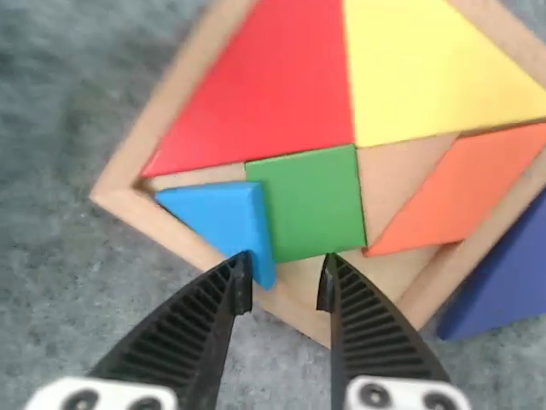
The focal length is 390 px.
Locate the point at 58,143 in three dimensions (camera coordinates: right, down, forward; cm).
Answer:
(-6.9, -1.9, 12.9)

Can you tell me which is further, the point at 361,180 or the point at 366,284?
the point at 361,180

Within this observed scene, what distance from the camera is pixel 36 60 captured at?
123mm

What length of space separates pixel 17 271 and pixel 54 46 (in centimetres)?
7.7

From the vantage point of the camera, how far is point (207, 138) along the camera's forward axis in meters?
0.123

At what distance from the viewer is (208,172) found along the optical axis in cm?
12.8

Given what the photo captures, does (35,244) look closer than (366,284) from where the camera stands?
No

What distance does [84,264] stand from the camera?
0.137 metres

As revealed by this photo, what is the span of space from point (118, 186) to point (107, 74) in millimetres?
36

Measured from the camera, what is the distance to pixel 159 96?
119mm

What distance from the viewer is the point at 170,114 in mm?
120

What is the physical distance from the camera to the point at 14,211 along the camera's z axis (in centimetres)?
13.2

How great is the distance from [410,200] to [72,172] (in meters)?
0.115

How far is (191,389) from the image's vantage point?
78 millimetres

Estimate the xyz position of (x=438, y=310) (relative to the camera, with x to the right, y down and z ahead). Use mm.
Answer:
(65, 42, 151)

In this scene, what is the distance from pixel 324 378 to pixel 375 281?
0.148 feet
